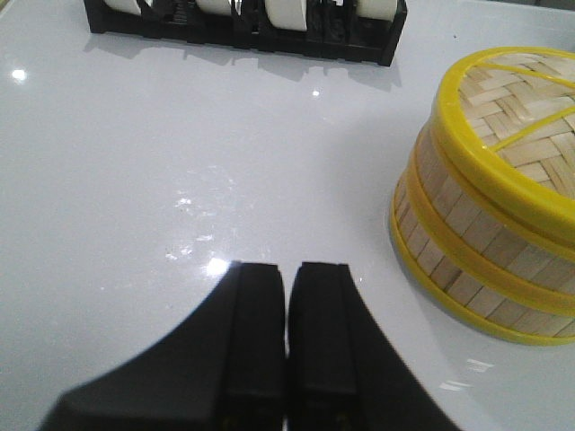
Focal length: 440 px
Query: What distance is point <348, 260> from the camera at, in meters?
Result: About 0.401 meters.
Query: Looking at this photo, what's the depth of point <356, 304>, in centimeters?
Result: About 9.7 centimeters.
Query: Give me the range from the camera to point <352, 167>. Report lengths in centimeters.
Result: About 48.0 centimeters.
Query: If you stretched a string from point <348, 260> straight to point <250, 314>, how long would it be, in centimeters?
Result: About 31.7 centimeters.
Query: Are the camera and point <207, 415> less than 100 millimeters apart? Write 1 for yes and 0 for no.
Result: 1
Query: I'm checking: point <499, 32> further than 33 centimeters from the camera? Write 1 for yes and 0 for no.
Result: 1
